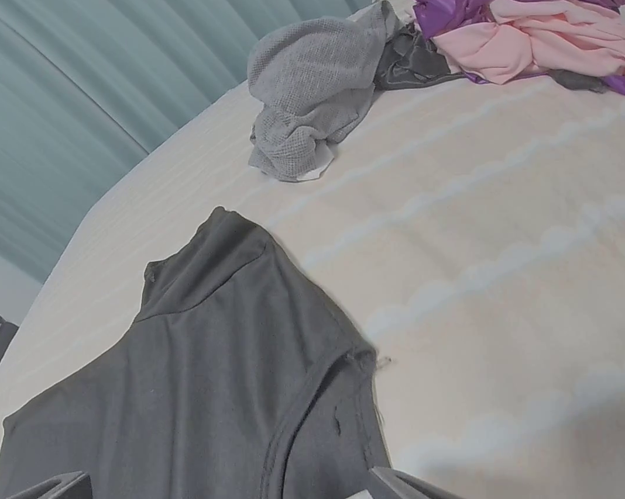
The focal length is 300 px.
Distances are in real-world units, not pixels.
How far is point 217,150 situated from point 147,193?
0.247 metres

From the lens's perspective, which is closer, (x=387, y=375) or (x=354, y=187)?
(x=387, y=375)

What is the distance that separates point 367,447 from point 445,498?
0.227 feet

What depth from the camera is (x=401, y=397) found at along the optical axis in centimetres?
14.0

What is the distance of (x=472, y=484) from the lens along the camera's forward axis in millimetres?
100

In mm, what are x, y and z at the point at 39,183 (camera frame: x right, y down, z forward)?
(-1619, -524, 1410)

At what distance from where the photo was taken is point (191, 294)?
262 millimetres

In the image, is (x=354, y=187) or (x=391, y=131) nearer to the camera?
(x=354, y=187)

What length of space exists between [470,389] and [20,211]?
96.90 inches

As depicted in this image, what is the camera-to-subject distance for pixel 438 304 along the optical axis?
6.60 inches

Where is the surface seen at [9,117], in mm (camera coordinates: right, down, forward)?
(-1554, -877, 1122)

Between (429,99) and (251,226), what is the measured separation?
0.238 meters

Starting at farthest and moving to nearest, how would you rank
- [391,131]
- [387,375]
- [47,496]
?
[391,131]
[387,375]
[47,496]

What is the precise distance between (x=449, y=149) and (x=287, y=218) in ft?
0.500

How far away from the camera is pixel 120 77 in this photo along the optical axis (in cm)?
121.4

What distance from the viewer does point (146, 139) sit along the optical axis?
142.8 cm

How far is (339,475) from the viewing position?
0.396 ft

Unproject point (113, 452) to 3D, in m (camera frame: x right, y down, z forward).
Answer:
(-0.157, 0.163, 0.172)

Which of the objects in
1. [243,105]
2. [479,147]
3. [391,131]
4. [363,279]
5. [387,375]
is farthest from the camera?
[243,105]

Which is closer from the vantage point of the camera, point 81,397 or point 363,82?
point 81,397

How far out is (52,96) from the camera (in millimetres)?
1156

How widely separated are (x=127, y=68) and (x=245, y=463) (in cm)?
166.2

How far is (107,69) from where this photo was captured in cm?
117.3
